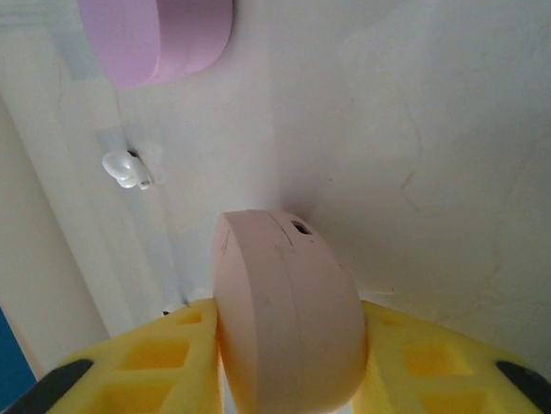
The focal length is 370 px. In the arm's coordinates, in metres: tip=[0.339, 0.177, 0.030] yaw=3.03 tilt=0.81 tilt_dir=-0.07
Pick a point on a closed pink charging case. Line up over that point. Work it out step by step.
Closed pink charging case: pixel (284, 310)
Spot straight below the gripper: (342, 283)
Error right in the picture ≈ 0.012 m, after correcting for the viewing angle (in raw pixels, the point is left of the landing spot)
Error up in the picture ≈ 0.021 m, after correcting for the viewing angle (in raw pixels, the point is below the landing spot)
Picture right, in the arm's axes = (cos(yaw), sin(yaw)) = (cos(3.03), sin(3.03)) = (-0.994, 0.111)
Picture up, in the arm's axes = (-sin(yaw), cos(yaw)) = (-0.111, -0.994)
Move = error right × picture right + error up × picture up = 0.012 × (-0.994, 0.111) + 0.021 × (-0.111, -0.994) = (-0.014, -0.020) m
New position = tip + move = (0.339, 0.177) + (-0.014, -0.020) = (0.325, 0.157) m
Distance to move = √((-0.014)² + (-0.020)²) = 0.024 m
Lined up to begin with (within 0.02 m)? 0.024 ≥ 0.02, so no
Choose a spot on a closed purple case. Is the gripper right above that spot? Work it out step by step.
Closed purple case: pixel (153, 18)
Spot straight below the gripper: (342, 283)
Error right in the picture ≈ -0.040 m
Error up in the picture ≈ 0.068 m
Picture right, in the arm's axes = (cos(yaw), sin(yaw)) = (cos(3.03), sin(3.03)) = (-0.994, 0.111)
Picture up, in the arm's axes = (-sin(yaw), cos(yaw)) = (-0.111, -0.994)
Move = error right × picture right + error up × picture up = -0.040 × (-0.994, 0.111) + 0.068 × (-0.111, -0.994) = (0.032, -0.072) m
New position = tip + move = (0.339, 0.177) + (0.032, -0.072) = (0.371, 0.105) m
Distance to move = √(0.032² + (-0.072)²) = 0.079 m
Lined up (within 0.02 m)? 0.079 ≥ 0.02, so no
